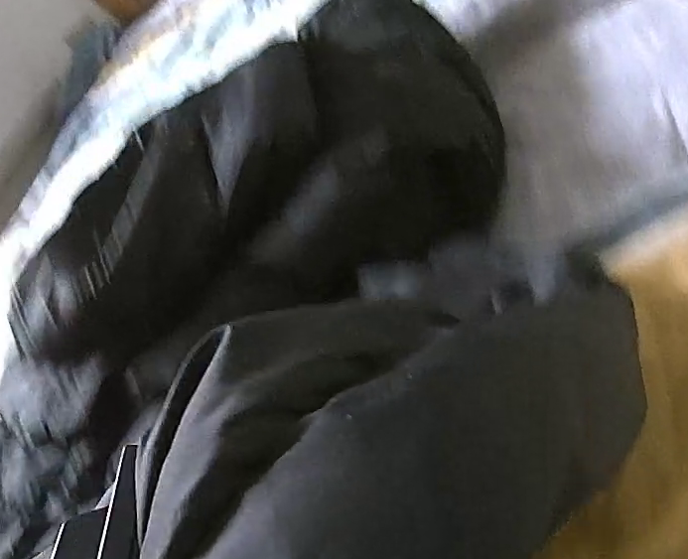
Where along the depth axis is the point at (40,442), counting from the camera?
35.1 cm.

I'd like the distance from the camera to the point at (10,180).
190.9 cm.

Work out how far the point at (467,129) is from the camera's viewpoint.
34.4 cm.

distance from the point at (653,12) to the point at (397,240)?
23.8 cm.

